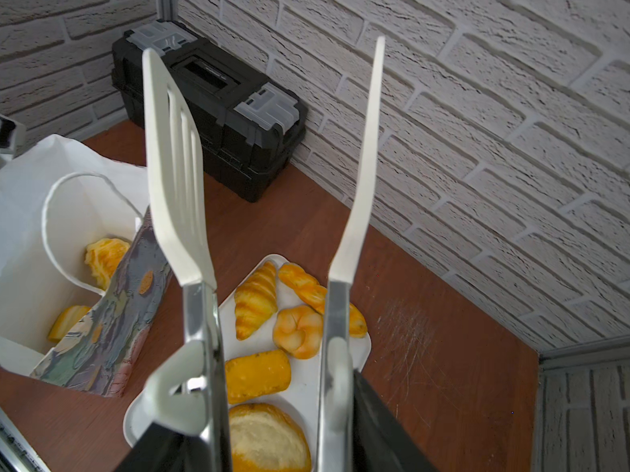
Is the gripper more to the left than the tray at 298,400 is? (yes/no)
Yes
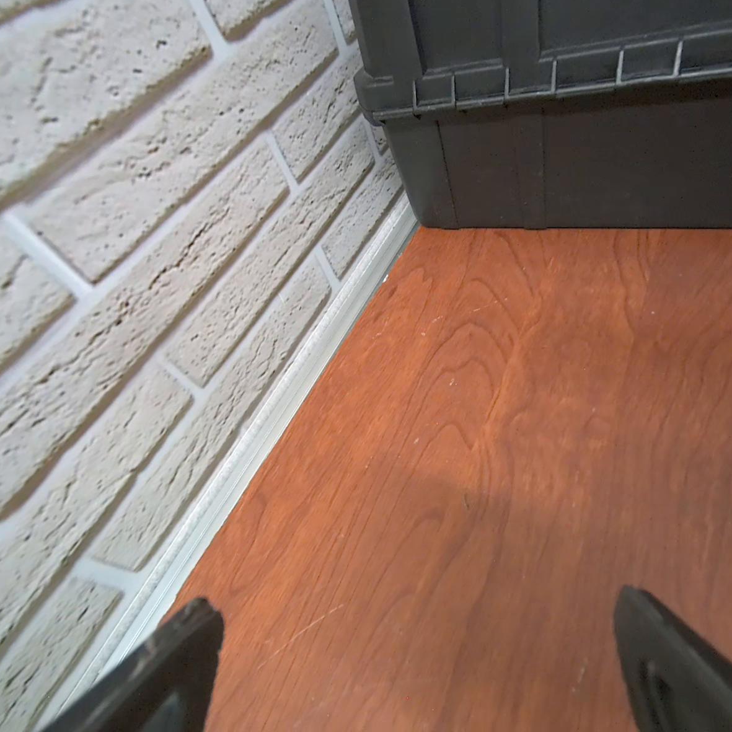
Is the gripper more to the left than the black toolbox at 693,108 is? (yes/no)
Yes
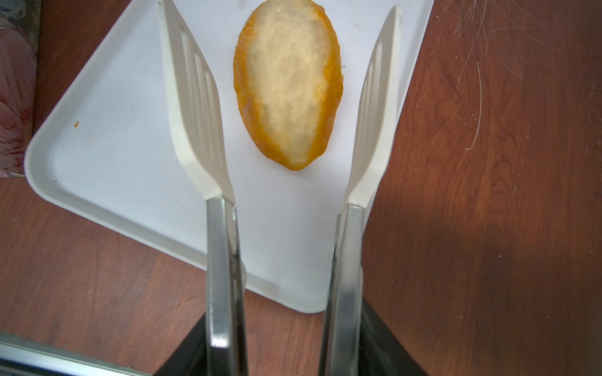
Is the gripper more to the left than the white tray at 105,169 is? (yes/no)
No
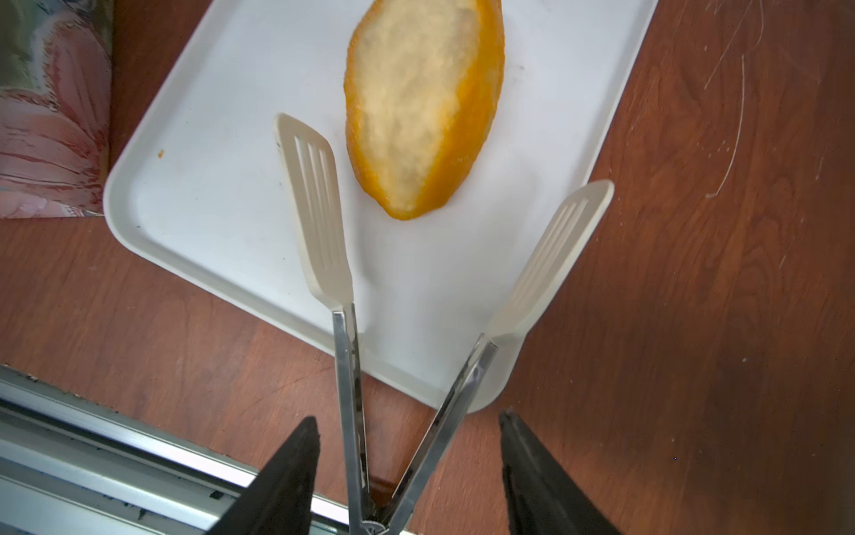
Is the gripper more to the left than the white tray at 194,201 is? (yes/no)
No
